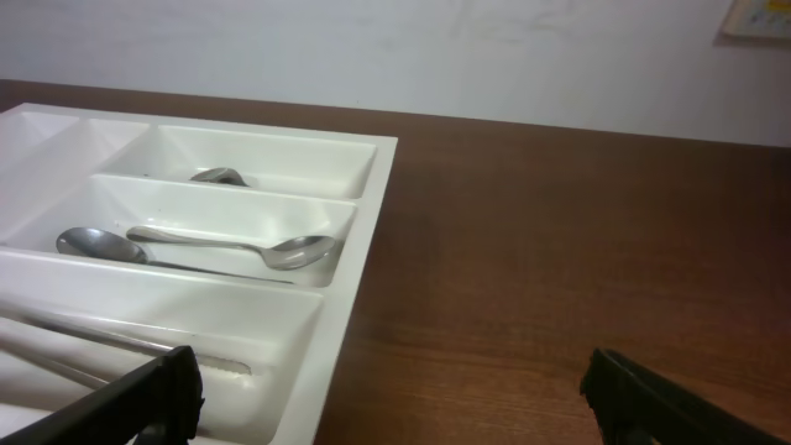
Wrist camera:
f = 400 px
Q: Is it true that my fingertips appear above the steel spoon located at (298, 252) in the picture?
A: No.
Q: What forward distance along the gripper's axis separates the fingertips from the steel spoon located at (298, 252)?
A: The forward offset of the steel spoon located at (298, 252) from the gripper's fingertips along the approach axis is 0.224 m.
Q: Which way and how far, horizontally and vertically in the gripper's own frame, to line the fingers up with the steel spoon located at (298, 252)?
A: To line the gripper up with the steel spoon located at (298, 252) in its own frame, it should move 0.080 m left and 0.093 m down.
